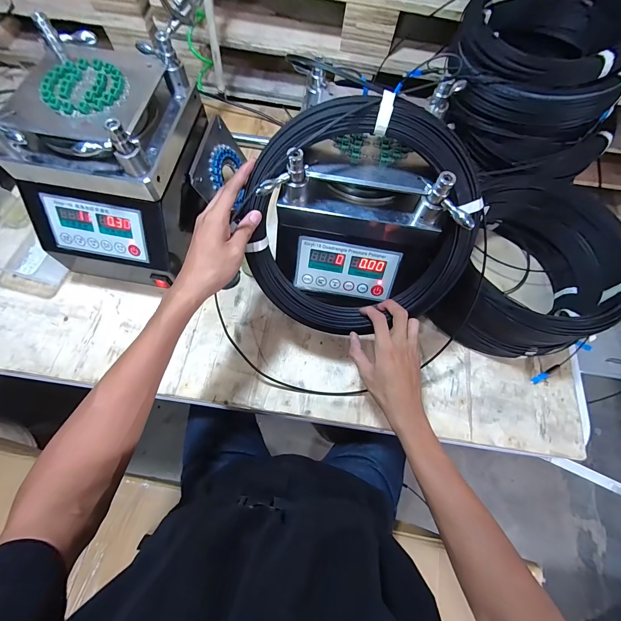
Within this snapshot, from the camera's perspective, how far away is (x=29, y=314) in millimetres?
579

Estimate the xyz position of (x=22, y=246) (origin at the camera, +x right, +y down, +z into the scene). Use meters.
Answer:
(-0.585, -0.130, 0.626)

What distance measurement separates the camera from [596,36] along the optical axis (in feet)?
1.841

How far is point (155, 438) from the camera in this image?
1224mm

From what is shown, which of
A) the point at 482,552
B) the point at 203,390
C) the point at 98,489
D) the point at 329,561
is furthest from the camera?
the point at 203,390

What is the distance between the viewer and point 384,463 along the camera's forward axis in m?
0.576

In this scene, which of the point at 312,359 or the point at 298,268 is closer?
the point at 298,268

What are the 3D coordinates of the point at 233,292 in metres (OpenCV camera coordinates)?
(-0.153, -0.036, 0.614)

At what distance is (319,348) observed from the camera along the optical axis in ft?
1.907

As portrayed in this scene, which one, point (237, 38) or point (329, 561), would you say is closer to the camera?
point (329, 561)

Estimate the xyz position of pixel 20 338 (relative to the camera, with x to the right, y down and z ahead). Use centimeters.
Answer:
(-52.7, 5.1, 56.0)

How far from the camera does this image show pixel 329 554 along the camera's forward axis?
0.882 feet

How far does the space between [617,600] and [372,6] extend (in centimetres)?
199.7

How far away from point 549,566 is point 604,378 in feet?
2.537

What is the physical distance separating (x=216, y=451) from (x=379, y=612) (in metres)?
0.387

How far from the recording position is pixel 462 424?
53.9 cm

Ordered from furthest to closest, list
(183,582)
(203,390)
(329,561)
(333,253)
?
(203,390) → (333,253) → (329,561) → (183,582)

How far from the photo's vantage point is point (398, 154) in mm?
390

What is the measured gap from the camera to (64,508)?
0.280 meters

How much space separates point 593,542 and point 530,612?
1333 millimetres

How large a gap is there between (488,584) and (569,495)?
1309 mm

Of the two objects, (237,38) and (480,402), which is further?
(237,38)

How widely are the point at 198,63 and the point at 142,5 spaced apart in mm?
157
